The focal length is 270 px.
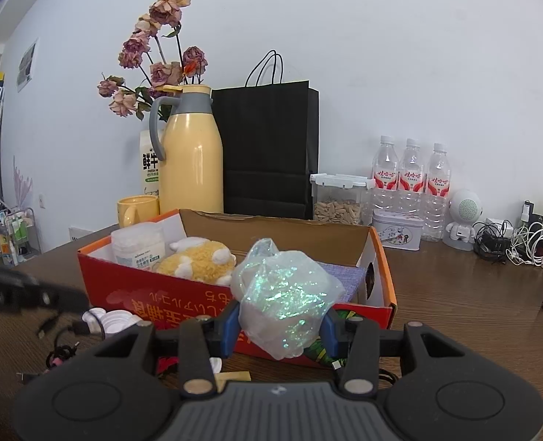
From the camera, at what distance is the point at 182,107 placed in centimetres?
49.2

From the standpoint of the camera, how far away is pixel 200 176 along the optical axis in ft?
1.685

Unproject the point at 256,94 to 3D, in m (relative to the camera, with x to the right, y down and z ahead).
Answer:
(-0.035, -0.284, 0.570)

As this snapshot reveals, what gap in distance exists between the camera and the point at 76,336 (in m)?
0.214

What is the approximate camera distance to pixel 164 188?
20.53 inches

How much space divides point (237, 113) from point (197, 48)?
0.615 ft

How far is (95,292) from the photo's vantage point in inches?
10.27

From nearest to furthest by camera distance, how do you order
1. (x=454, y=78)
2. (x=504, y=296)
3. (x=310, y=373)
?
1. (x=310, y=373)
2. (x=504, y=296)
3. (x=454, y=78)

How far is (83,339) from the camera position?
0.700ft

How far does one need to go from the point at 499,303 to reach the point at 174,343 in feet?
1.381

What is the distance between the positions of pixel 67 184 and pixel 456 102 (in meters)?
1.559

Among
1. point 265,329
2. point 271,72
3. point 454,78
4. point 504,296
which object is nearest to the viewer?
point 265,329

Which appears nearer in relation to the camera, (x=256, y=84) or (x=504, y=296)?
(x=504, y=296)

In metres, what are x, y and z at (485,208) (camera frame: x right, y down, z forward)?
(0.523, -0.042, 0.520)

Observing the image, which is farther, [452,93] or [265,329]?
[452,93]

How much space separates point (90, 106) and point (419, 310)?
1.290m

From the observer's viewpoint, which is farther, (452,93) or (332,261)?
(452,93)

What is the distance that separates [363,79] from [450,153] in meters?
0.270

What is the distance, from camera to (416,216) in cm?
50.6

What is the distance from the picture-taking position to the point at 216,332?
92mm

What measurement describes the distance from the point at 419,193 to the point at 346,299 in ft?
1.348

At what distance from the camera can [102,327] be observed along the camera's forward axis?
8.70 inches

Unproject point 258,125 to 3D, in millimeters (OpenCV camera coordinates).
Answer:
(-30, -211, 581)
